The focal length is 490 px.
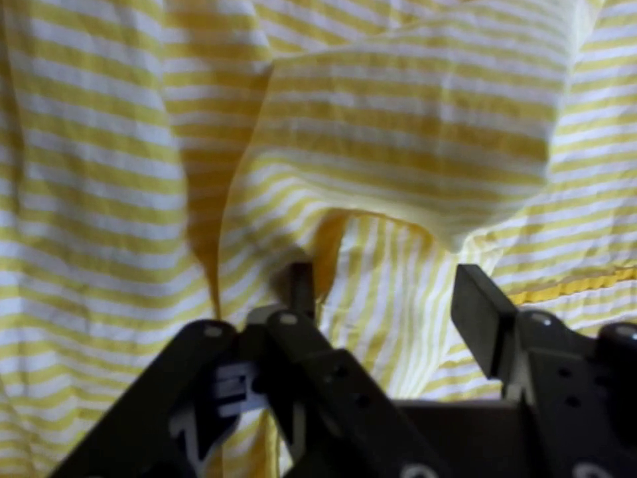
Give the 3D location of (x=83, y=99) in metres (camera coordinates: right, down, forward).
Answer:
(-0.057, -0.034, 0.116)

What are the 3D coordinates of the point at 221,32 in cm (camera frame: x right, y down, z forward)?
(-3.0, -6.3, 14.7)

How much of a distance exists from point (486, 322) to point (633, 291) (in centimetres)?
13.6

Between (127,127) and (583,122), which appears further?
(583,122)

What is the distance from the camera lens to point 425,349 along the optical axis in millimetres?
186

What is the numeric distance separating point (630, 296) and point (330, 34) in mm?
184

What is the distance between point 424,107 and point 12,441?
0.15m

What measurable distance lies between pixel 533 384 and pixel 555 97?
0.237 feet

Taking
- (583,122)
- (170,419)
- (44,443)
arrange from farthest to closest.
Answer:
1. (583,122)
2. (44,443)
3. (170,419)

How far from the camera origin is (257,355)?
117mm

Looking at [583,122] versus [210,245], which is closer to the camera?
[210,245]

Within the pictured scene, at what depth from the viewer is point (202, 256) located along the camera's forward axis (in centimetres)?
15.7

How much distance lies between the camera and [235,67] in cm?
14.9

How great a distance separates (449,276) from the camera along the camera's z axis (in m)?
0.18

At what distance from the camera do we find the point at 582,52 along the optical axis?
0.20 m

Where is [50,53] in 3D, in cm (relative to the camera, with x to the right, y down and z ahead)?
(-6.3, -4.4, 11.2)

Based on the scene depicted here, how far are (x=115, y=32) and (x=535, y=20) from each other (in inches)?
4.15

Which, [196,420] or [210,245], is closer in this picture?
[196,420]

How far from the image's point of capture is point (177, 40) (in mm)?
145

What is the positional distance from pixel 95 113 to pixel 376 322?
0.11 m

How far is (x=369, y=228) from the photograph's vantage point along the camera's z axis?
6.41 inches

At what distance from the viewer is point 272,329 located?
0.12m

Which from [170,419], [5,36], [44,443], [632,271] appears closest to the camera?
[170,419]
